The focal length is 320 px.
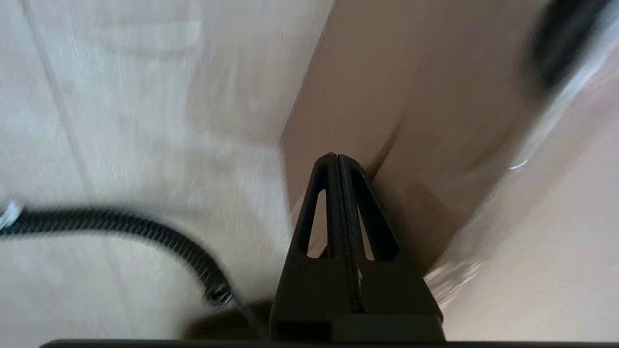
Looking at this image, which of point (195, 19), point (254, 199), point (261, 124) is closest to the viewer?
point (195, 19)

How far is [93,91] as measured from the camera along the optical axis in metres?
0.220

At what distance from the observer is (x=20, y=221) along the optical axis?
11.23 inches

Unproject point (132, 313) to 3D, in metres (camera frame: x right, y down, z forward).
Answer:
(-0.268, 0.210, 0.481)

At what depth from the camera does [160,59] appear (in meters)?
0.212

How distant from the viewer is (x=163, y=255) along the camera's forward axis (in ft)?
1.261

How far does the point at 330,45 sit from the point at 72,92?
18.1cm

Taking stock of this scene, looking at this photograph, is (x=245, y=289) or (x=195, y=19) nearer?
(x=195, y=19)

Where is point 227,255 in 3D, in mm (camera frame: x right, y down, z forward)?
(-102, 99, 401)

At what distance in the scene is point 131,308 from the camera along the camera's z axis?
1.526ft

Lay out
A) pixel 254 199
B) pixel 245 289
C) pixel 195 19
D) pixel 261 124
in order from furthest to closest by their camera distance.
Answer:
pixel 245 289
pixel 254 199
pixel 261 124
pixel 195 19

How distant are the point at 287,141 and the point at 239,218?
0.427 ft

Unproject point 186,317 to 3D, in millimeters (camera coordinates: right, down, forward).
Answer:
(-197, 231, 515)

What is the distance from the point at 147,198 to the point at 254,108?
0.145 meters

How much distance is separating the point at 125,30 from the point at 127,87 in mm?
41

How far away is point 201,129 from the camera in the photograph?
0.842 ft

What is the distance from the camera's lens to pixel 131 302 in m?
0.453

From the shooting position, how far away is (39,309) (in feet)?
1.404

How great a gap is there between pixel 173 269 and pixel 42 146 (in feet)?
0.722

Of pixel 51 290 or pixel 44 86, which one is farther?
pixel 51 290

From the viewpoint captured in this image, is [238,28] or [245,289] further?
[245,289]

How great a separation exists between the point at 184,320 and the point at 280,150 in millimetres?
400

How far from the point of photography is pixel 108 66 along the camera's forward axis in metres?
0.209
